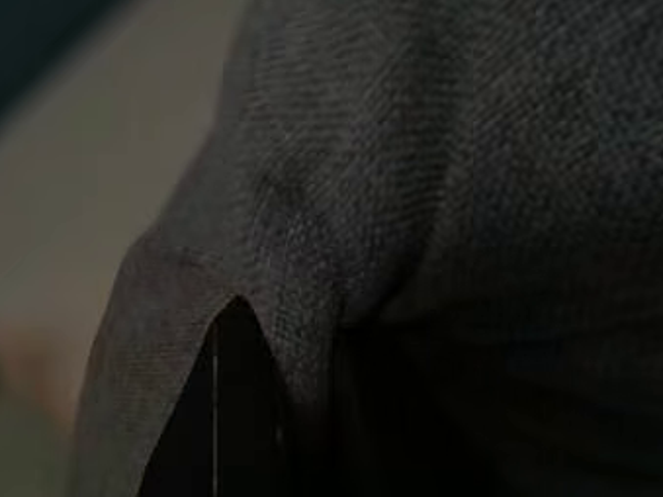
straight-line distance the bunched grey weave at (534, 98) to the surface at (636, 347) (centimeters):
3.0
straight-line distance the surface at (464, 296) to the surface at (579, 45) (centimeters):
3.2
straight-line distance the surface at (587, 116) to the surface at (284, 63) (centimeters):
3.9
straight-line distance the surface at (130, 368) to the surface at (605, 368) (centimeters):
6.7
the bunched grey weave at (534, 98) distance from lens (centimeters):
7.4
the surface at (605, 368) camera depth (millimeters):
92
